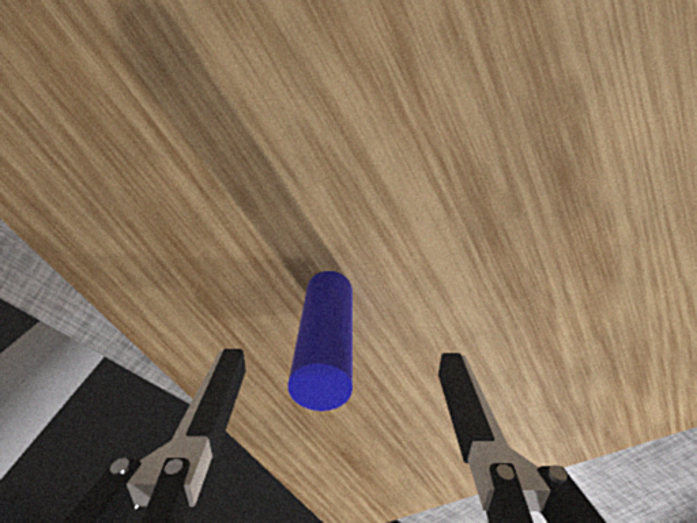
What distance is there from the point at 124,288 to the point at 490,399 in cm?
27.9

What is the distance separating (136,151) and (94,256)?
79mm

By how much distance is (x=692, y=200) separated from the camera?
220mm

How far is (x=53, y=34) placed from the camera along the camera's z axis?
0.184m

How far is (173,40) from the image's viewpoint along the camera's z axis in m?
0.184

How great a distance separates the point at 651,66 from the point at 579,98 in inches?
1.37

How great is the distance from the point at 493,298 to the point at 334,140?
14.6 cm

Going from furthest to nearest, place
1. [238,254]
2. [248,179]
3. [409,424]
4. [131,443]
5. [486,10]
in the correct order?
[131,443] → [409,424] → [238,254] → [248,179] → [486,10]

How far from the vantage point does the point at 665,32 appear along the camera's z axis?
181mm

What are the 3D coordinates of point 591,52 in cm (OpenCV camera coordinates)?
(11.9, -10.2, 18.5)

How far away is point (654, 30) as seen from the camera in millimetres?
181

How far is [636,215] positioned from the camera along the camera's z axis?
0.224 m

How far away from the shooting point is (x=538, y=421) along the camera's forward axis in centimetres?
30.7

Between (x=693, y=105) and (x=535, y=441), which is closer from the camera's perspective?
(x=693, y=105)

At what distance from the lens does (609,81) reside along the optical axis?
19.1cm

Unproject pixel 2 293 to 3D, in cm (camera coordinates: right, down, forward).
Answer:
(-23.4, 2.2, 25.6)

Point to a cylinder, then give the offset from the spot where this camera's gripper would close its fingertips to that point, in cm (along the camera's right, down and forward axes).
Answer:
(324, 345), offset (-0.9, -0.2, 2.2)

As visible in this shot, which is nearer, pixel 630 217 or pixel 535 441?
pixel 630 217
